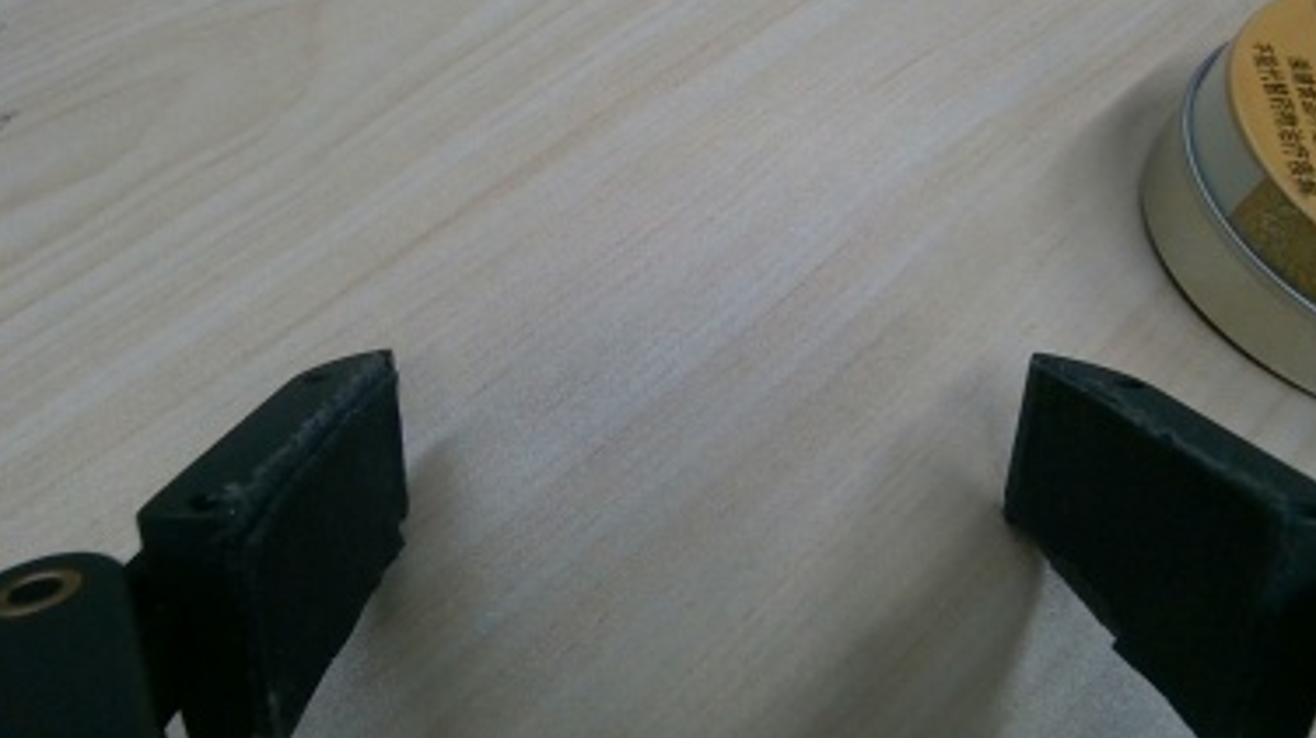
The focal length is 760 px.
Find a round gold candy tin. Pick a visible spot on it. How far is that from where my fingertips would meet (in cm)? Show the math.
Where the fingertips would meet: pixel (705, 397), depth ~ 11.4 cm
Round gold candy tin: pixel (1261, 187), depth ~ 10.0 cm
Forward = object depth - fingertip depth = 10.0 - 11.4 = -1.4 cm
Right of the fingertips ~ 7.3 cm
Down from the fingertips ~ -2.9 cm
Total distance = sqrt(forward**2 + right**2 + down**2) = sqrt((-1.4)**2 + 7.3**2 + (-2.9)**2) = 8.0 cm
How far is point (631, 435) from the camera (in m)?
0.108
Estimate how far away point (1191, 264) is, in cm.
11.4
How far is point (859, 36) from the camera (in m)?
0.147
